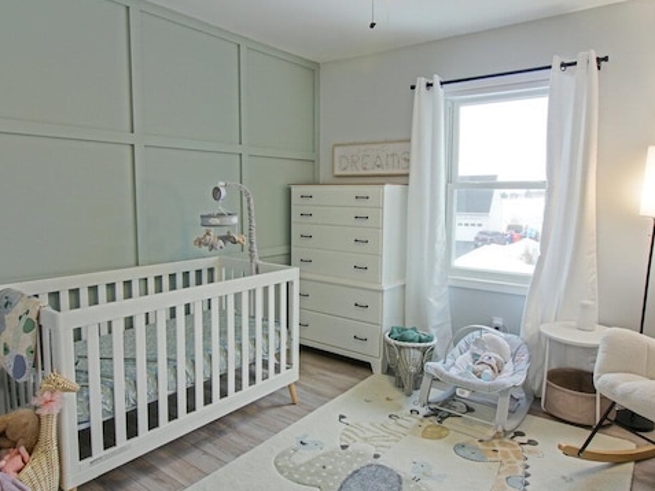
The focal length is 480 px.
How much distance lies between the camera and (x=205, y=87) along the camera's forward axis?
3.23m

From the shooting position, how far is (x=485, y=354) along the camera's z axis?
2.78m

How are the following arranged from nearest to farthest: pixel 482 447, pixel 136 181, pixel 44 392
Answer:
pixel 44 392 → pixel 482 447 → pixel 136 181

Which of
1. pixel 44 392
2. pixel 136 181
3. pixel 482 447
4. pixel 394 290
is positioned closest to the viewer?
pixel 44 392

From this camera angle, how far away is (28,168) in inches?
95.4

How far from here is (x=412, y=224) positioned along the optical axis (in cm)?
352

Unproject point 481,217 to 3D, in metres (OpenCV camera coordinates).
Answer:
(1.12, -0.20, 3.47)

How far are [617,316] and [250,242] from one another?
2.32 metres

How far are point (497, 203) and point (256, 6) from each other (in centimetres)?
206

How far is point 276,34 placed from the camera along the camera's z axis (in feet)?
11.2

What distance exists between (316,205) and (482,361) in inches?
65.0

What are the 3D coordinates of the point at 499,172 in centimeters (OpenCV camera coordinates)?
(121, -52, 336)

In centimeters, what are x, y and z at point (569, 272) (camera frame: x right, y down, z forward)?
(150, 17, 294)

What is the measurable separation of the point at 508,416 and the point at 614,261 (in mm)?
1157

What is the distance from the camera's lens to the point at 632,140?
2.79 metres

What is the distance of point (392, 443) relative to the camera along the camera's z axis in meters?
2.44

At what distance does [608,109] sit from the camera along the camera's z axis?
9.33 feet

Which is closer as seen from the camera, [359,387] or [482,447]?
[482,447]

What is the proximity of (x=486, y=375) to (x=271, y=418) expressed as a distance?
4.04 ft

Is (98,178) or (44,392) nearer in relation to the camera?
(44,392)

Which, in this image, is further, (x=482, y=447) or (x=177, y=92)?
(x=177, y=92)

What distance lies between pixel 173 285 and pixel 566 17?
2997 mm

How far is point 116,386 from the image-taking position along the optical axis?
6.62ft
